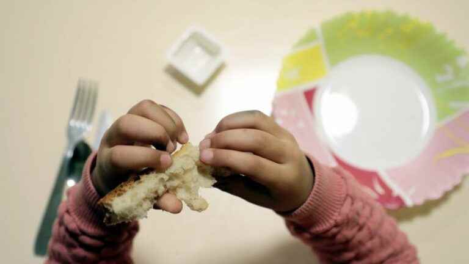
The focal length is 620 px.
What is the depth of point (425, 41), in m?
0.66
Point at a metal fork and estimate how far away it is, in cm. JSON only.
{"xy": [73, 139], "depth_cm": 63.9}
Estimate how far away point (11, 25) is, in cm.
69.6
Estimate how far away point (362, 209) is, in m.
0.53
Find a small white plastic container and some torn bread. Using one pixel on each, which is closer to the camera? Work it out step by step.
Small white plastic container: pixel (196, 55), depth ≈ 67.9 cm
Torn bread: pixel (158, 184), depth ≈ 44.9 cm
Depths: 44.9 < 67.9
Closer to the camera: torn bread
